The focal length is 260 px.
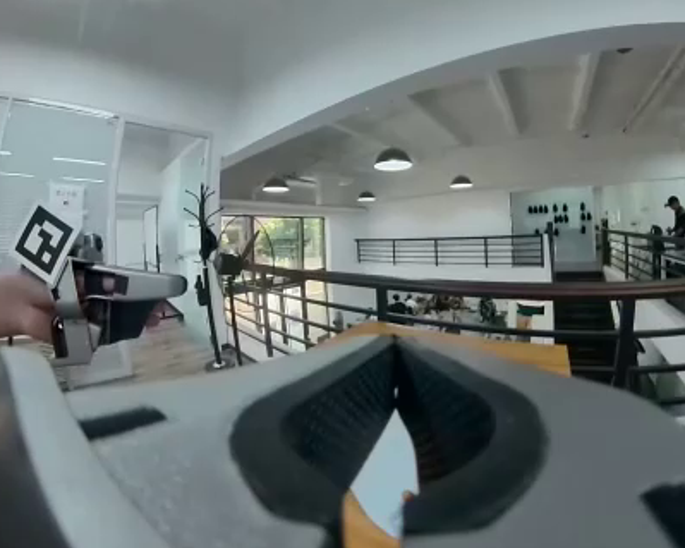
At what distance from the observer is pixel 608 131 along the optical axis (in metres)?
3.322

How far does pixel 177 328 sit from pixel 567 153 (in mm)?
8109

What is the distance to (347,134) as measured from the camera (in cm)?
517.0

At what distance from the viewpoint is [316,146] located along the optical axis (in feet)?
19.119

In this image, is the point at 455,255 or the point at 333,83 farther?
the point at 455,255

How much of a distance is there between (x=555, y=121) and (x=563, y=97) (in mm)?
1056

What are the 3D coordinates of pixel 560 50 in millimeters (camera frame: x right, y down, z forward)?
(1012, -1032, 650)

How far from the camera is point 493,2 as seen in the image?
704 mm

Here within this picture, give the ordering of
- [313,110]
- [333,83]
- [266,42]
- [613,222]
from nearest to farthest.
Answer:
[333,83]
[313,110]
[266,42]
[613,222]

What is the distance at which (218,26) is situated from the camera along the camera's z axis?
1980 millimetres

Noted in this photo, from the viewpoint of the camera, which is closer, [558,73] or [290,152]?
[558,73]

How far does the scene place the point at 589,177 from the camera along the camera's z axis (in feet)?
12.871

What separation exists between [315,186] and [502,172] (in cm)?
461.3

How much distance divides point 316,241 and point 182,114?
553.8 centimetres

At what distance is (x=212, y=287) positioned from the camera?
258.2cm

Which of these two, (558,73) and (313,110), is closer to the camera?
(313,110)

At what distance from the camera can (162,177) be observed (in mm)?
3578

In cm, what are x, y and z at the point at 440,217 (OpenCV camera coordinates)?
(269.5, -152.3, 670.9)

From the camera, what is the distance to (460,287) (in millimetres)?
1211

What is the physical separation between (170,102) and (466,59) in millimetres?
2752

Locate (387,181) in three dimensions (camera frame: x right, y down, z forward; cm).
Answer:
(125.1, -268.9, 713.8)

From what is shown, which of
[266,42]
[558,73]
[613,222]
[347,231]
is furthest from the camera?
[347,231]

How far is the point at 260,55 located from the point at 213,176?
1.366 meters
